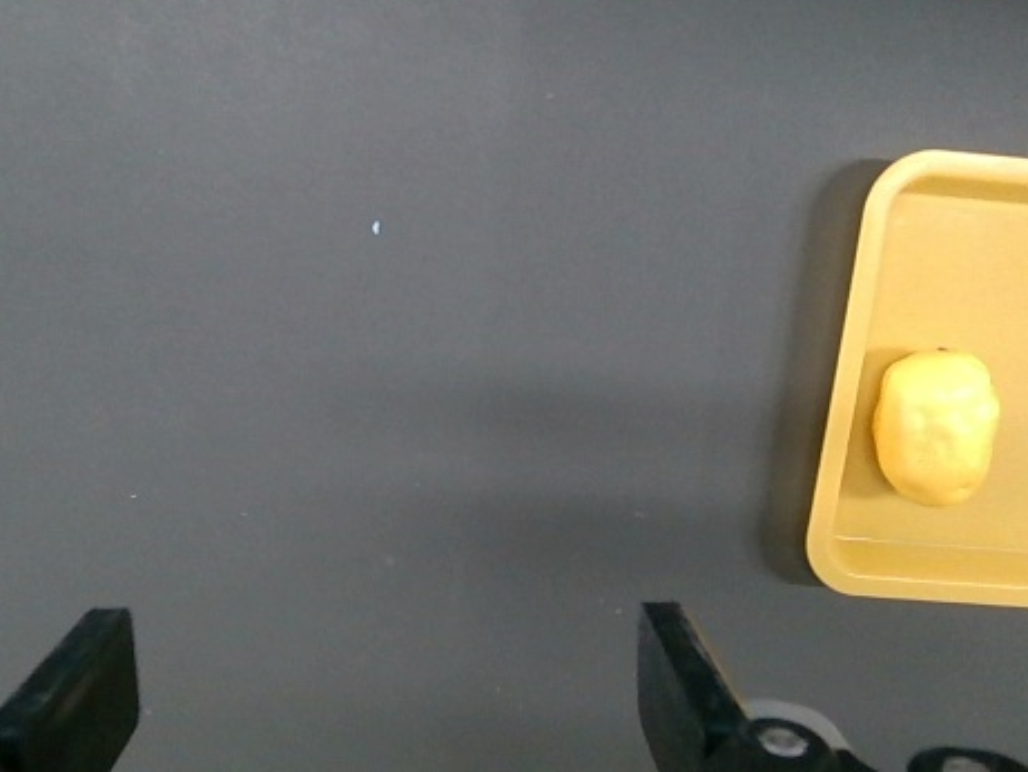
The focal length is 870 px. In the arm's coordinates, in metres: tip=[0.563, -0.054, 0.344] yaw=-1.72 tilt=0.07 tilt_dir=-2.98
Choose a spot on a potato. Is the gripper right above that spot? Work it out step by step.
Potato: at (935, 429)
Spot straight below the gripper: (414, 352)
Gap right in the image ≈ 0.287 m
Gap up in the image ≈ -0.040 m
Image right, in the arm's axes = (cos(yaw), sin(yaw)) = (cos(-1.72), sin(-1.72)) = (-0.149, -0.989)
Image up, in the arm's axes = (-sin(yaw), cos(yaw)) = (0.989, -0.149)
Move = gap right * image right + gap up * image up = 0.287 * (-0.149, -0.989) + (-0.040) * (0.989, -0.149) = (-0.082, -0.278) m
Goal = tip + move = (0.563, -0.054) + (-0.082, -0.278) = (0.481, -0.332) m
Length of the move = sqrt((-0.082)^2 + (-0.278)^2) = 0.290 m
Lined up (within 0.02 m)? 0.290 >= 0.02, so no
